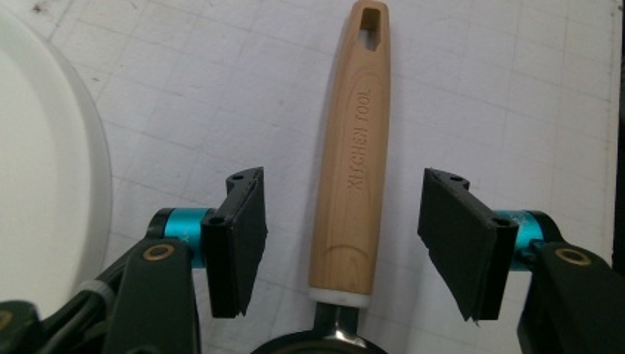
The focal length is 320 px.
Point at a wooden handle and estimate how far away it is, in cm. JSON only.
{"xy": [354, 155], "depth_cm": 10.8}
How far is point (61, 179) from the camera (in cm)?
10.7
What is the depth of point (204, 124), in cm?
12.7
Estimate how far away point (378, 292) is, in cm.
11.5
